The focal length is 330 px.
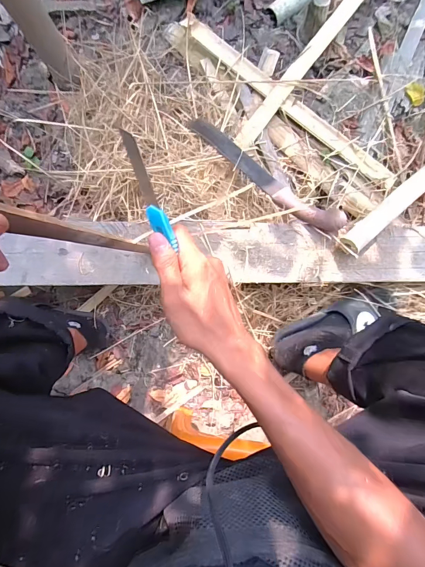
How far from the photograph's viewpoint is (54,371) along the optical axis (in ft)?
1.596

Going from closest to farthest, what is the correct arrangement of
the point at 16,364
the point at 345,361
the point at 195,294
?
the point at 195,294
the point at 16,364
the point at 345,361

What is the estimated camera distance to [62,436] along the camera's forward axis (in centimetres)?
32.2

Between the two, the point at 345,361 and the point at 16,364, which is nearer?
the point at 16,364

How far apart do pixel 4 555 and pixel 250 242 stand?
1.603 ft

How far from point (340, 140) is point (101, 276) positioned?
56.7 centimetres

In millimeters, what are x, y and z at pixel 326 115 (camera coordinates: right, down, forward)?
(256, -378, 744)

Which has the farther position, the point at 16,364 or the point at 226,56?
the point at 226,56

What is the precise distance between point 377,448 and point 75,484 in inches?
12.08

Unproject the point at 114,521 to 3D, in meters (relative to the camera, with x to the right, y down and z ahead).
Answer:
(-0.094, 0.228, 0.317)

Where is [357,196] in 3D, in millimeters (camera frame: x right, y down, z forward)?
(304, -182, 693)

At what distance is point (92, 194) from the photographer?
0.689 metres

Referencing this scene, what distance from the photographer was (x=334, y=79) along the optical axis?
29.63 inches

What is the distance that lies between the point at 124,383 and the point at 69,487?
1.414 feet

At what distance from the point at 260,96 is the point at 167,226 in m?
0.587

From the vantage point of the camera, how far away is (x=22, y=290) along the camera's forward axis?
0.738 meters

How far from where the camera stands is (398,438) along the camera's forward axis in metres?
0.348

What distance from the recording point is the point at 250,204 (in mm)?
710

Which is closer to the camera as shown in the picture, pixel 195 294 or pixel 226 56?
pixel 195 294

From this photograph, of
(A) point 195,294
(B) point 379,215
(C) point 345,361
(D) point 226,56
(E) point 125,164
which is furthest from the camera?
(D) point 226,56

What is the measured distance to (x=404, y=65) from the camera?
737 mm

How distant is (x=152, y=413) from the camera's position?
72.5cm

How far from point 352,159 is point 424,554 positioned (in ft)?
2.212
